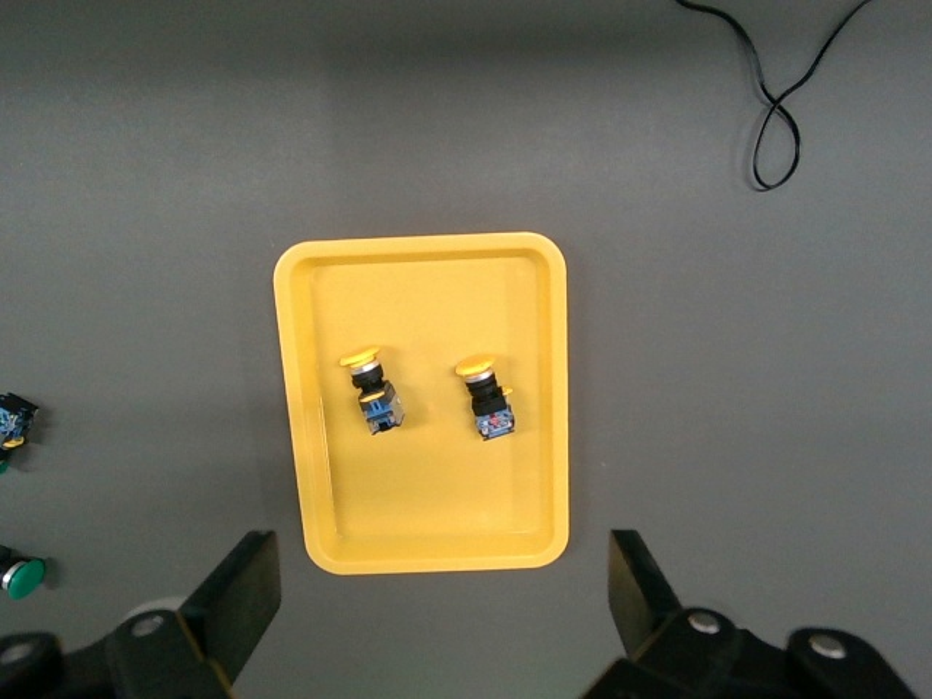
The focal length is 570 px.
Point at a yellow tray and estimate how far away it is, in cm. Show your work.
Position in the image: (423, 495)
Endpoints: (418, 238), (432, 569)
Apparent size = √((432 − 418)² + (569 − 238)²) = 331 px
Real size ≈ 33.1 cm
Depth = focal length × real size ÷ apparent size = 570 × 33.1 ÷ 331 = 57.0 cm
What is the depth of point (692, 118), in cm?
50.8
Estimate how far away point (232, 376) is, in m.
0.56
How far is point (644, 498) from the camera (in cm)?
58.4
